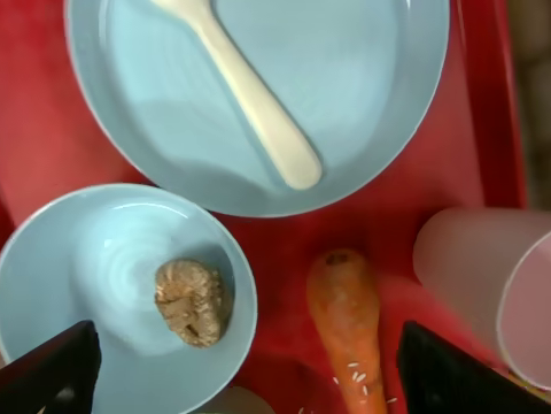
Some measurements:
If the pink cup were pushed sideways toward the image's nearest edge, would it go right or left?
Right.
If only the right half of the picture were blacked out, would the light blue bowl at (84, 253) be mostly blacked out too?
No.
If the pink cup were pushed sideways toward the image's middle, would it go left or right?
Left.
